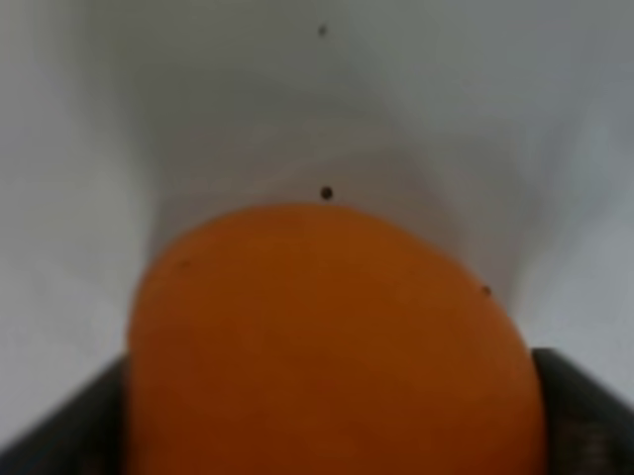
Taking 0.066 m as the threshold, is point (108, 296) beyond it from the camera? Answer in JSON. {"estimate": true}
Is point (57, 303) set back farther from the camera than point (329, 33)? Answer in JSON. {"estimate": true}
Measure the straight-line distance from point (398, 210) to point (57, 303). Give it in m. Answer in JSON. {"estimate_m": 0.083}
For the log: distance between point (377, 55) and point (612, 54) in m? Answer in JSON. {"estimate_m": 0.046}
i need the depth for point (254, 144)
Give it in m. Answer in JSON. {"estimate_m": 0.129}
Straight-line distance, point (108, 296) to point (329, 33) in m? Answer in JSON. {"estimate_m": 0.079}
